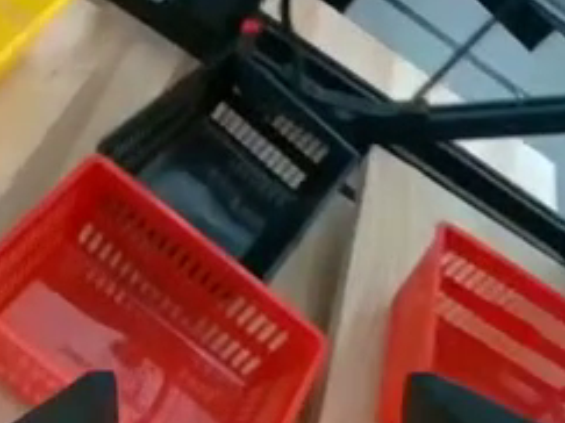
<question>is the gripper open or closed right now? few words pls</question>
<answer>Open, fingers spread apart</answer>
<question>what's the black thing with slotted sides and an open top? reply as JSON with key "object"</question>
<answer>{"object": "plastic basket"}</answer>
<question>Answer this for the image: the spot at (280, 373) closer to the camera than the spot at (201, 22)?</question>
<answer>Yes</answer>
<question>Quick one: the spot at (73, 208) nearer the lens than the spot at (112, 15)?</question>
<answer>Yes</answer>
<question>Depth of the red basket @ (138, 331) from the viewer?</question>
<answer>15.2 in</answer>
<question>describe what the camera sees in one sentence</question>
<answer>A blurry view of plastic baskets, two red and one black, on a light wooden surface, with a bit of something yellow in one corner and dark gripper fingertips at the bottom edge.</answer>
